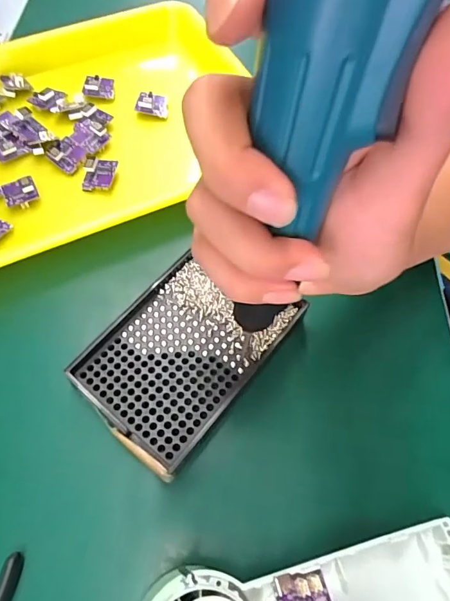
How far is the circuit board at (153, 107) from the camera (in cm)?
38.0
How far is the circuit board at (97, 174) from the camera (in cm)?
33.8
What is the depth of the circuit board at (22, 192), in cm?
32.9
